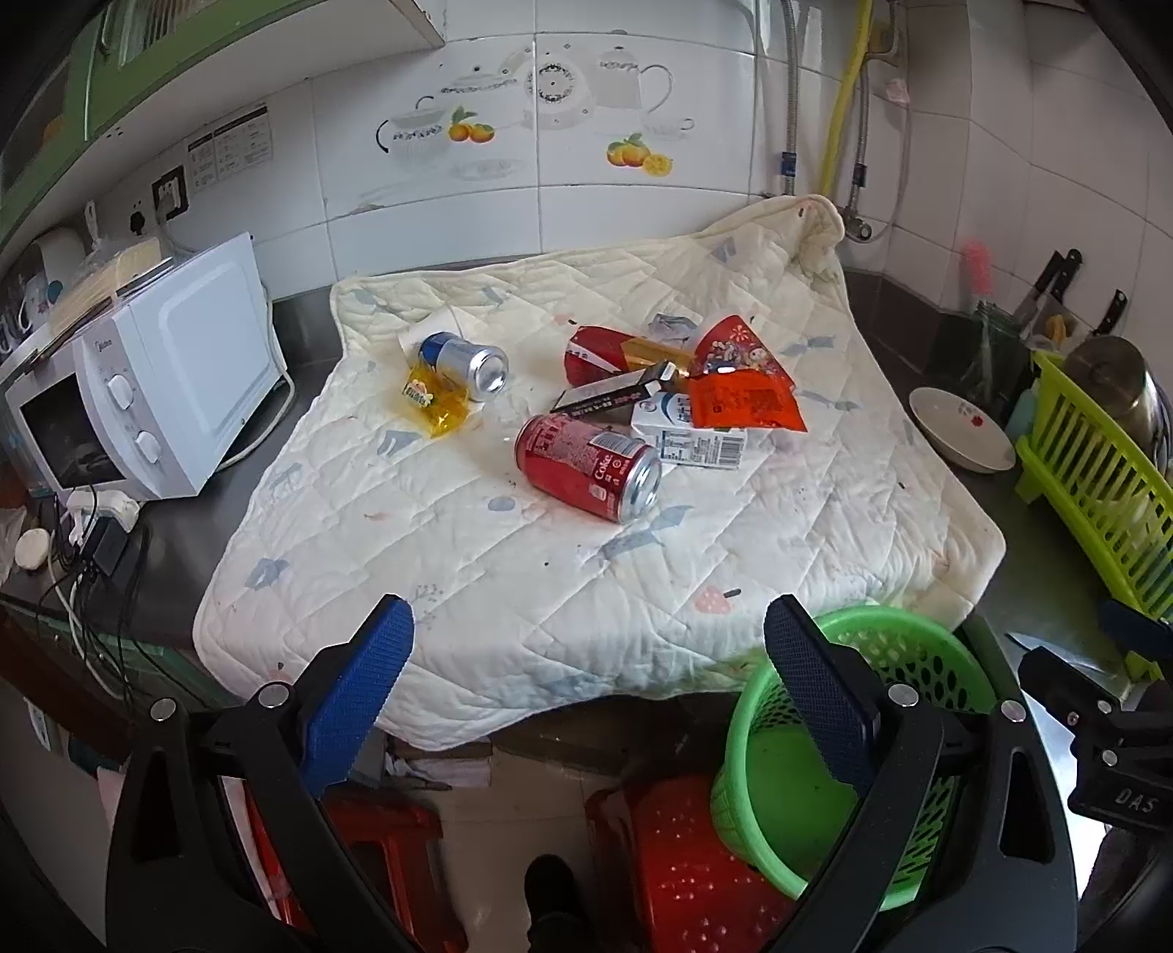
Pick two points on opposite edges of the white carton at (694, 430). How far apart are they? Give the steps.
Real span ≈ 10.6 cm
Opposite edges: (631, 421), (746, 438)
Apparent span = sqrt((746 - 631)^2 + (438 - 421)^2) = 116 px
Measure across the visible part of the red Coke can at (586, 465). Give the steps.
Real span ≈ 6.6 cm
Opposite edges: (573, 505), (600, 427)
Apparent span = sqrt((600 - 573)^2 + (505 - 427)^2) = 83 px
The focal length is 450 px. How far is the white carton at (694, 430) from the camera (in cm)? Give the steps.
Distance = focal length * real span / apparent span = 450 * 10.6 / 116 = 41.1 cm
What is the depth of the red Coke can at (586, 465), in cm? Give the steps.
Distance = focal length * real span / apparent span = 450 * 6.6 / 83 = 35.8 cm
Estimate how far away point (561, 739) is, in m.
0.817
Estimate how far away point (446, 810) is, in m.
0.750
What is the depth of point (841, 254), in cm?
65.4
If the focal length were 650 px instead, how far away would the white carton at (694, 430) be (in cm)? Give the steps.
Distance = focal length * real span / apparent span = 650 * 10.6 / 116 = 59.4 cm
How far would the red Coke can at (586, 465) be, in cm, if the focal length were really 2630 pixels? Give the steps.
Distance = focal length * real span / apparent span = 2630 * 6.6 / 83 = 209.1 cm
